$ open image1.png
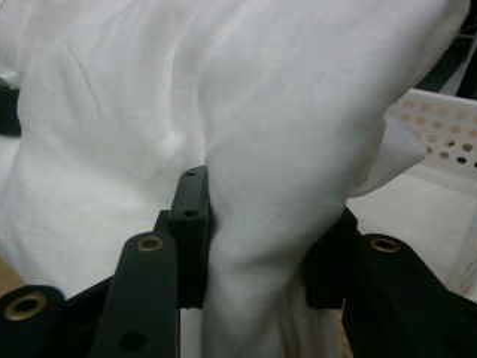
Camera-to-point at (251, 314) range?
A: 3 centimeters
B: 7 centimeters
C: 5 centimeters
B
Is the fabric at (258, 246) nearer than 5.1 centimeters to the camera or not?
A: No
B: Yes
A
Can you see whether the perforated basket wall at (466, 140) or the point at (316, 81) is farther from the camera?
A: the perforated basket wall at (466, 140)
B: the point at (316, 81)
A
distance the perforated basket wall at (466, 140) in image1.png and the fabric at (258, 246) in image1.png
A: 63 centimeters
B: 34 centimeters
B
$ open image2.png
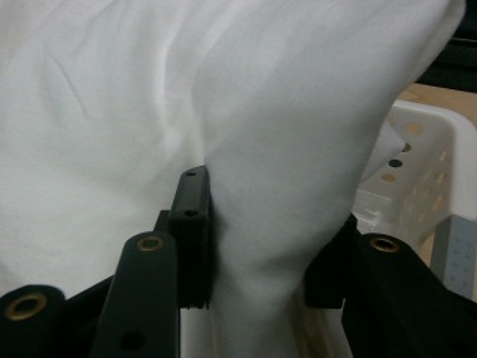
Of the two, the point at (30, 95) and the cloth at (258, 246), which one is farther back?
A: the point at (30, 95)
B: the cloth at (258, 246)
A
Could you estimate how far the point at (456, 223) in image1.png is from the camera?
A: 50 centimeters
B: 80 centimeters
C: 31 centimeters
C
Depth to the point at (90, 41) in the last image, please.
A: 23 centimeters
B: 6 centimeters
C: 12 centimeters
C
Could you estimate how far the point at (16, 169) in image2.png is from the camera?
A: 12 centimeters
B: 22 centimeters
A
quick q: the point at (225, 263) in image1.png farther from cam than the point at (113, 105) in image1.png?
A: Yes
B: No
B
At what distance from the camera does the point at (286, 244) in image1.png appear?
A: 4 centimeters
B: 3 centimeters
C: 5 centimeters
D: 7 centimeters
D
